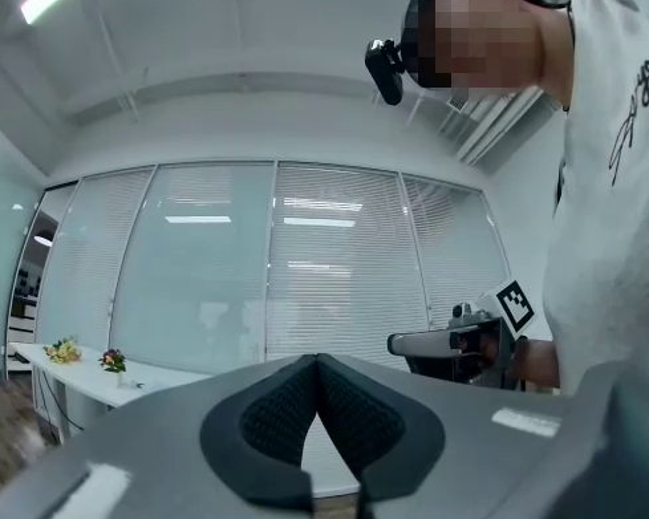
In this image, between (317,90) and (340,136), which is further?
(317,90)

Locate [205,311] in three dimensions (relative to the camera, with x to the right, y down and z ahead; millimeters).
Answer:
(-718, 316, 1079)

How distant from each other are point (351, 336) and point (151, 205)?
1.754 meters

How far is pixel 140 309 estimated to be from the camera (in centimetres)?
99.9

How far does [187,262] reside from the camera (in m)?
1.155

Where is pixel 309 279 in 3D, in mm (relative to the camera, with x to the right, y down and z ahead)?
(-91, 125, 1242)

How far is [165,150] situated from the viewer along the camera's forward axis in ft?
4.583

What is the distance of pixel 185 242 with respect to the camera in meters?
1.193

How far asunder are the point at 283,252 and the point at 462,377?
3.865 feet

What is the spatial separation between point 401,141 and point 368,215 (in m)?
1.088

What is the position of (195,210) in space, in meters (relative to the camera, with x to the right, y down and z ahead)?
(-0.936, -0.357, 1.279)

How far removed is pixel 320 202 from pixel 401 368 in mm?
1260

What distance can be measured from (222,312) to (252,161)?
3.888ft

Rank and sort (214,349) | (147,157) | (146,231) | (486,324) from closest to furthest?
(486,324)
(214,349)
(146,231)
(147,157)

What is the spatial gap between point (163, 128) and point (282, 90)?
1.373 metres

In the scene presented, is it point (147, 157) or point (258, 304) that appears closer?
point (258, 304)

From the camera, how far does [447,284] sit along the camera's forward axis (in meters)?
1.374

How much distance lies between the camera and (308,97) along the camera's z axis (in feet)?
6.176

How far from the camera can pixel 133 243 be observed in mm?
1120

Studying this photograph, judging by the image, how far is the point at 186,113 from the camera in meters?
1.589

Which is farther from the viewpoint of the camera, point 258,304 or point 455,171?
point 455,171

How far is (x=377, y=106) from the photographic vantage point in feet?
6.561

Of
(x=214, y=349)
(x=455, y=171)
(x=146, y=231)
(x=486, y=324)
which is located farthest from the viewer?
(x=455, y=171)
